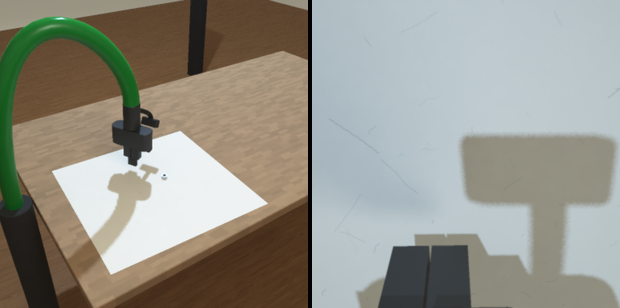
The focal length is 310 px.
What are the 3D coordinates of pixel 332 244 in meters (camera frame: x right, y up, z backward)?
(-0.060, -0.041, -0.139)

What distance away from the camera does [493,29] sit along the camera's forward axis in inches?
3.97

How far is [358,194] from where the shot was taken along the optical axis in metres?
0.128

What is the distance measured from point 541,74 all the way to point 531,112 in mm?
14

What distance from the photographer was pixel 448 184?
0.414ft

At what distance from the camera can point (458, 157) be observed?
0.396ft

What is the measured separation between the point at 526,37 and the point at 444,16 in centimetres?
2.7

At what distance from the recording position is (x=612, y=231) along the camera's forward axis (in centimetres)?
13.8

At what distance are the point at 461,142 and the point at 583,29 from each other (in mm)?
55

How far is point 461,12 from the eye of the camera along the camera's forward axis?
9.8 centimetres

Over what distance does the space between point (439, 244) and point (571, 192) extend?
0.199 feet

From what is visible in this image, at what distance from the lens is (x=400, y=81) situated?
107 mm

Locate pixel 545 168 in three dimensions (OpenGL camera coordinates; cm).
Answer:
(3.1, -0.6, -12.4)

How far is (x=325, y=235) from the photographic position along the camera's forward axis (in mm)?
137

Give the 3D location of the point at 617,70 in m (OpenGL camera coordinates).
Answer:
(0.051, 0.028, -0.107)

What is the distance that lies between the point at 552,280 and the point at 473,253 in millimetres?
41

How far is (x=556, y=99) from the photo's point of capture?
0.111 m
